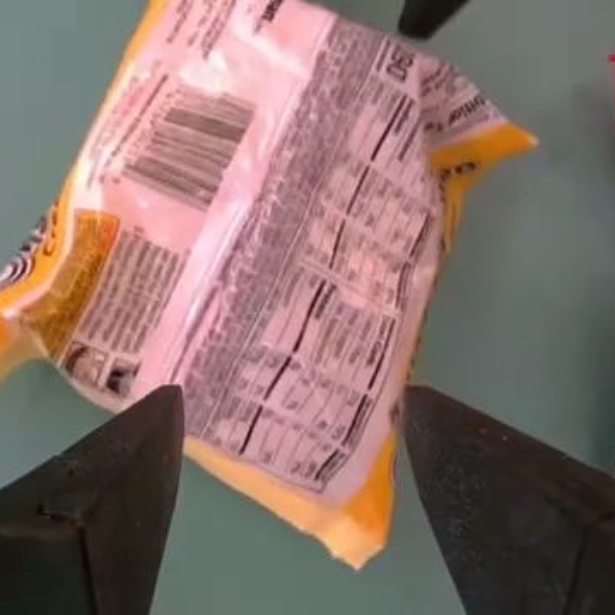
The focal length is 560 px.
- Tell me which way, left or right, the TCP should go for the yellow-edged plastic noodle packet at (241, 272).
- For the yellow-edged plastic noodle packet at (241, 272), it's left.
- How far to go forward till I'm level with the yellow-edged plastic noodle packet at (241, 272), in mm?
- 26mm or so.
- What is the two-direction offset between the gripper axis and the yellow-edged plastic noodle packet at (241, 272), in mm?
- In the gripper frame, pointing the fingers straight at the yellow-edged plastic noodle packet at (241, 272) calls for a shift of 11mm left and 21mm up.
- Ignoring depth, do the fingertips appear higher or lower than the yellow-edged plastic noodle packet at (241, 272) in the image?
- The fingertips are lower in the image.
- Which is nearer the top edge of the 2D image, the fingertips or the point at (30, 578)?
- The fingertips are closer to the top edge than the point at (30, 578).
